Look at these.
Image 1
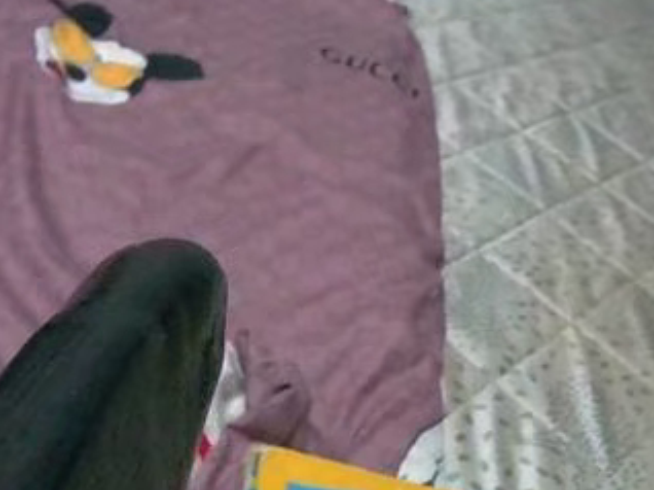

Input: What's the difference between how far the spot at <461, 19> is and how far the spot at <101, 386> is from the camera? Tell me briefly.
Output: The spot at <461, 19> sits 92.0 cm further back.
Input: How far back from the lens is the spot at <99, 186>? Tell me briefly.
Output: Somewhere near 58.6 cm.
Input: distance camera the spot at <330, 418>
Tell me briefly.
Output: Around 48.8 cm.
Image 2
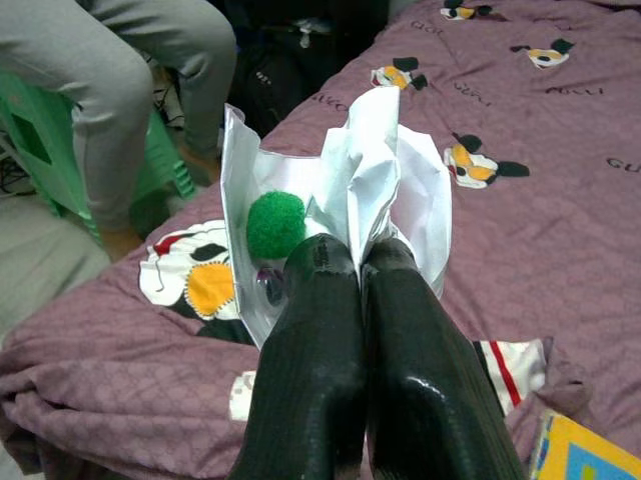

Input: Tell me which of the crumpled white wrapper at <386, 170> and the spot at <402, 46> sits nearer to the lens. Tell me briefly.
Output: I'd say the crumpled white wrapper at <386, 170>.
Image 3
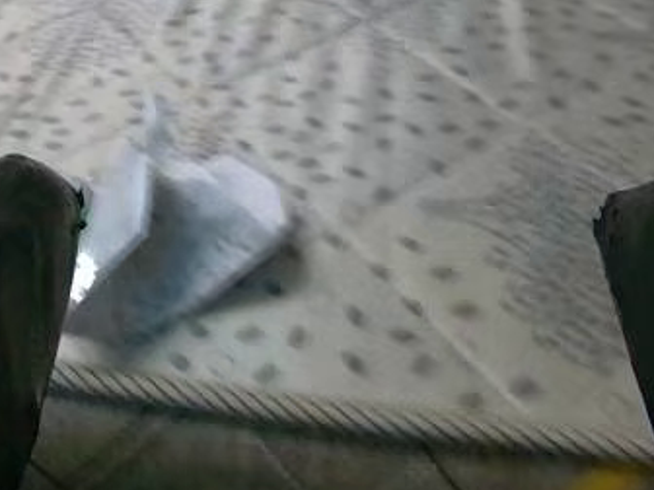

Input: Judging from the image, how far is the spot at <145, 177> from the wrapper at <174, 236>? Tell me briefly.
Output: Approximately 2.4 cm.
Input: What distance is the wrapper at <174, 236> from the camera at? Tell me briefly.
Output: 27.4 cm or so.
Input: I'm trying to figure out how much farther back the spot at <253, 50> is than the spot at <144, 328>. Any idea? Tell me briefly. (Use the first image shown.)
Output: 68.8 cm behind.
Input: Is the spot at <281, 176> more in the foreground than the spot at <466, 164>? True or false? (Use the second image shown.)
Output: true
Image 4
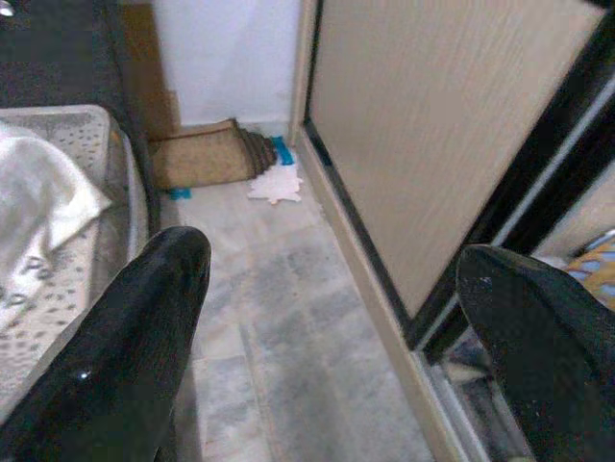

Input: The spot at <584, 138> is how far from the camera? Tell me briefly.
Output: 44.0 cm, roughly.
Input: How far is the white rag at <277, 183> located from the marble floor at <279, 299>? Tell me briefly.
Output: Looks like 43.4 cm.
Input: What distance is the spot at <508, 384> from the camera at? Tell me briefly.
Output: 7.9 cm or so.
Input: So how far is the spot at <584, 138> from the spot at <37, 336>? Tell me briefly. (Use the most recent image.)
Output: 65.7 cm or so.
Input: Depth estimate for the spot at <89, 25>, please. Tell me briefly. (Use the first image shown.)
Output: Close to 73.5 cm.
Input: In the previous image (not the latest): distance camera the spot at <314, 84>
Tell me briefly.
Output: 36.6 cm or so.
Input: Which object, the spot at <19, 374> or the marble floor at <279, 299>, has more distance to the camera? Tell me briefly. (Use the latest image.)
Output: The marble floor at <279, 299> is further.
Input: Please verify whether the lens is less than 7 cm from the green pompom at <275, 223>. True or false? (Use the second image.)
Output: false
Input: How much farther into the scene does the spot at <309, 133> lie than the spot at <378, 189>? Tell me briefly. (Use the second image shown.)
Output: 64.6 cm farther.
